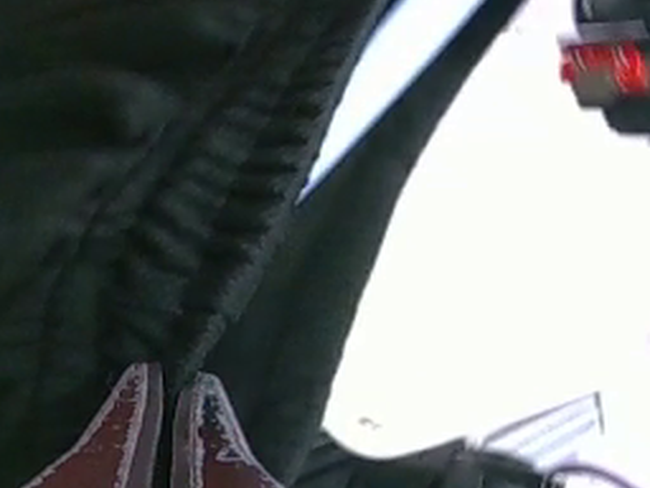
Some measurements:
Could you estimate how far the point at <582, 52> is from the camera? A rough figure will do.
Maybe 22 centimeters.
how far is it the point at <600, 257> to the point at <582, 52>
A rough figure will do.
Just about 59 centimeters.
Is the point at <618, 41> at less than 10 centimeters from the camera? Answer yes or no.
No
